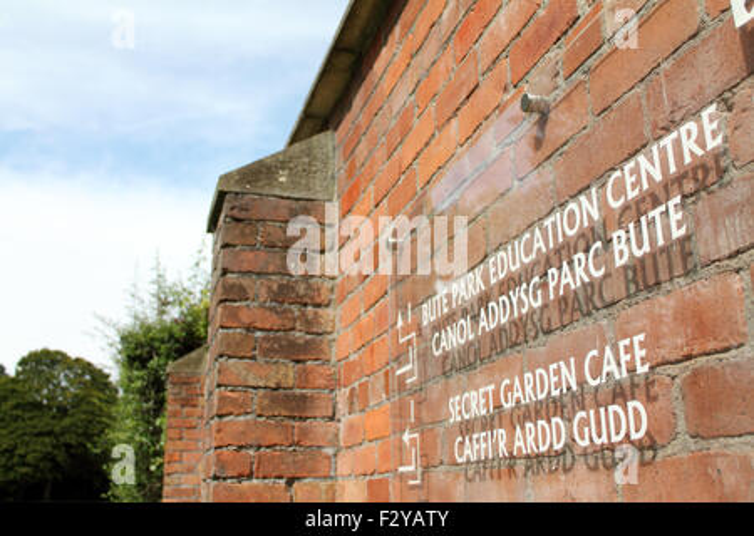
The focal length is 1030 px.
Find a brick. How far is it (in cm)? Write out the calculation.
Position in the image: (692, 314)
Edges: (619, 337), (743, 305)
Size in the image = √((743 - 619)² + (337 - 305)²) = 128 px
True size ≈ 14.5 cm
Distance = focal length · true size / size in the image = 1030 · 14.5 / 128 = 116.7 cm
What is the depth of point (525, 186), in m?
1.43
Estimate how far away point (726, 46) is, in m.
1.15
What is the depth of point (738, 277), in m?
1.13
